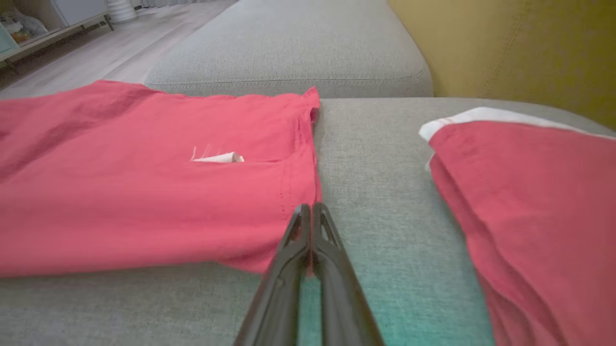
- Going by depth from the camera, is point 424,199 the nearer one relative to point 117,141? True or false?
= True
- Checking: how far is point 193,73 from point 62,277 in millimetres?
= 393
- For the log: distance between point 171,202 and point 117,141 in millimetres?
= 128
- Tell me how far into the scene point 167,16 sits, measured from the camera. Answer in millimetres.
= 2436
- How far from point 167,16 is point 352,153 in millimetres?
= 3288
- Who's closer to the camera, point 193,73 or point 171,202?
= point 171,202
